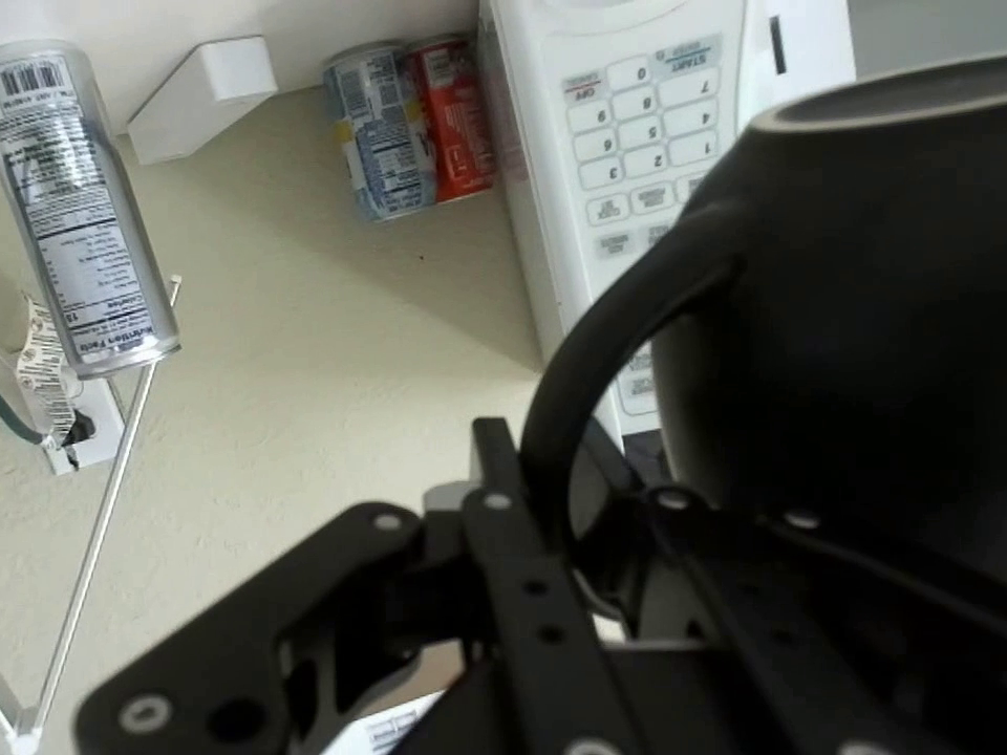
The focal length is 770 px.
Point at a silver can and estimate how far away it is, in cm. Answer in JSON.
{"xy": [34, 85], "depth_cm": 34.3}
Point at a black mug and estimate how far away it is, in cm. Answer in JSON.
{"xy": [840, 295], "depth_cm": 11.6}
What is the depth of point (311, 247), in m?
0.675
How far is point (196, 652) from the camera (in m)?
0.091
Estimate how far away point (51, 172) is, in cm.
35.1
